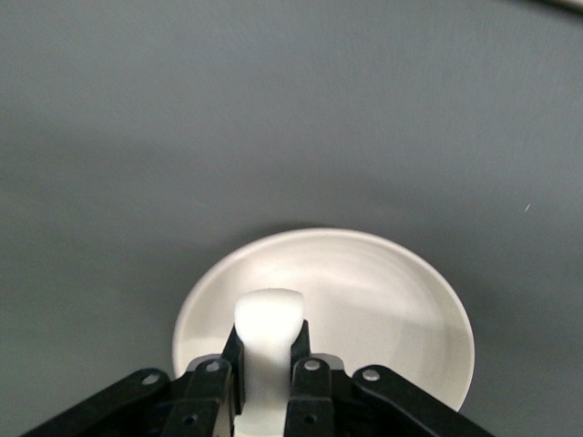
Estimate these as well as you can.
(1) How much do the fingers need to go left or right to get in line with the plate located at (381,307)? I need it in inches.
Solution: right by 2.8
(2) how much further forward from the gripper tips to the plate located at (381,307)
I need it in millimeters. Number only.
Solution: 85
